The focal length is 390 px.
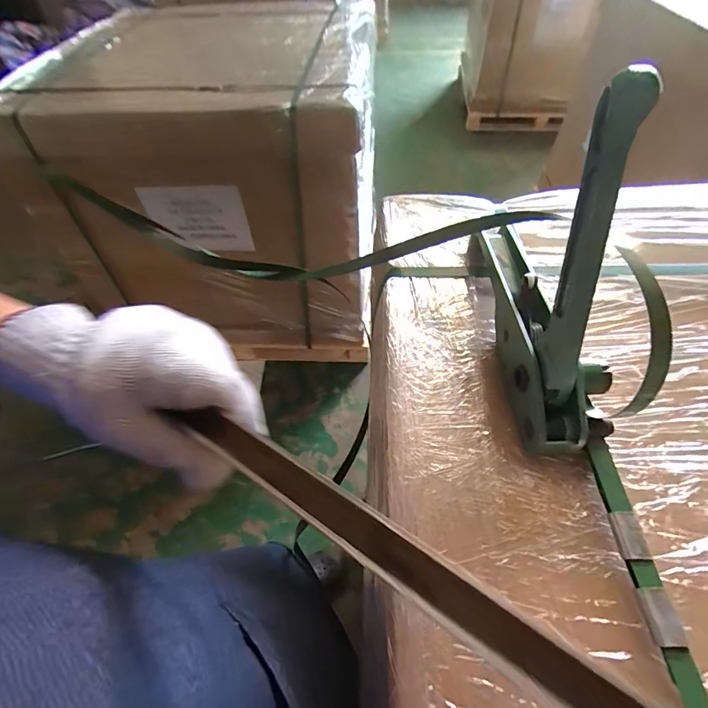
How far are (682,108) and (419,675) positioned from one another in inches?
73.44

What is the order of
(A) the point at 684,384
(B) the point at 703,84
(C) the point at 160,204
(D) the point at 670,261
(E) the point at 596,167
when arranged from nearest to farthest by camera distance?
(E) the point at 596,167
(A) the point at 684,384
(D) the point at 670,261
(C) the point at 160,204
(B) the point at 703,84

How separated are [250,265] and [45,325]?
300 mm

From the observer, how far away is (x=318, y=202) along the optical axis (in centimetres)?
105.7

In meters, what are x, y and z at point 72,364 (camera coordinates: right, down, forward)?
(-0.153, 0.006, 0.212)

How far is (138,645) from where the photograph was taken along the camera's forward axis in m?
0.177

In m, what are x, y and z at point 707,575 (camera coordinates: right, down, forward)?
(0.240, 0.150, 0.264)

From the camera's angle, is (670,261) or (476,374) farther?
(670,261)

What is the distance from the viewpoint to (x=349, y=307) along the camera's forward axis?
136.6 centimetres

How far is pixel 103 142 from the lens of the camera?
2.869ft

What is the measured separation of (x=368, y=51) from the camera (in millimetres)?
1116

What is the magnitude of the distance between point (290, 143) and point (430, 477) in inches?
34.71

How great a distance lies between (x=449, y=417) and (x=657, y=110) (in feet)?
5.632

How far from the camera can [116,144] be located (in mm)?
879

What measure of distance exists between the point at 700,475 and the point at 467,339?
0.210 meters

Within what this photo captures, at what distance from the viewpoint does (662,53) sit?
4.327 feet

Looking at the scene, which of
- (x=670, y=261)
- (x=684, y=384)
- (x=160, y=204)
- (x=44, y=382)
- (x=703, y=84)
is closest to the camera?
(x=44, y=382)

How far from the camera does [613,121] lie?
0.737 feet

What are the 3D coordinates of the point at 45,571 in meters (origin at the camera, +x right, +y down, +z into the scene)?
(-0.132, 0.093, 0.167)

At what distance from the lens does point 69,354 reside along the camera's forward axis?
21.6 cm

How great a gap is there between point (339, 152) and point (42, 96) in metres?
0.686

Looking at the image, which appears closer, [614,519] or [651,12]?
[614,519]

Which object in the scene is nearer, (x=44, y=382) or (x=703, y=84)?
(x=44, y=382)
